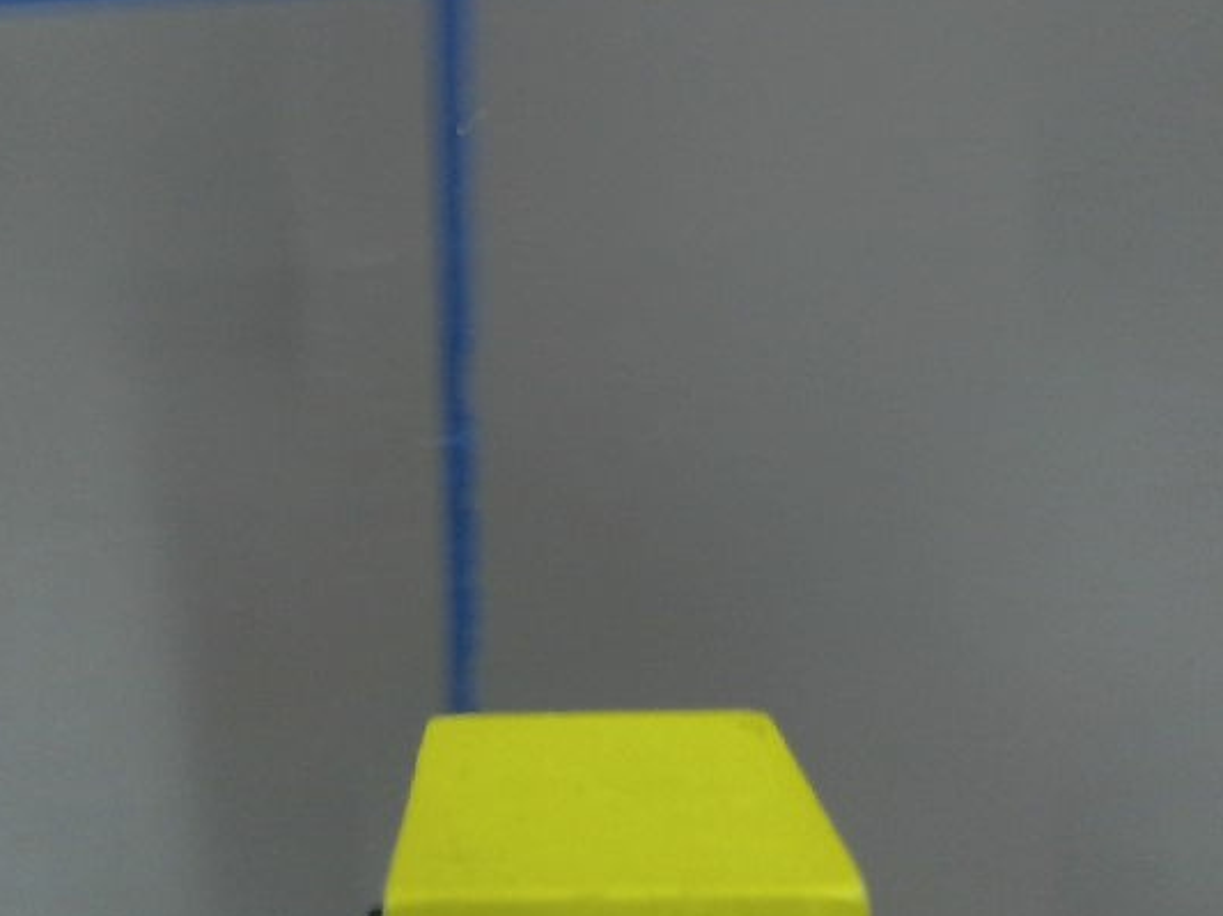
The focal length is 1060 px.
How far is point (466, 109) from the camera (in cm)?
31.0
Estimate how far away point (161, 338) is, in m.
0.324
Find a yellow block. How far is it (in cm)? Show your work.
Location: (737, 823)
Endpoints: (404, 819), (827, 819)
Span in the image = 827 − 404 = 423 px
True span ≈ 5.1 cm
Distance = focal length × true span / span in the image = 1060 × 5.1 / 423 = 12.8 cm
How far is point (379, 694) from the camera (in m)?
0.341
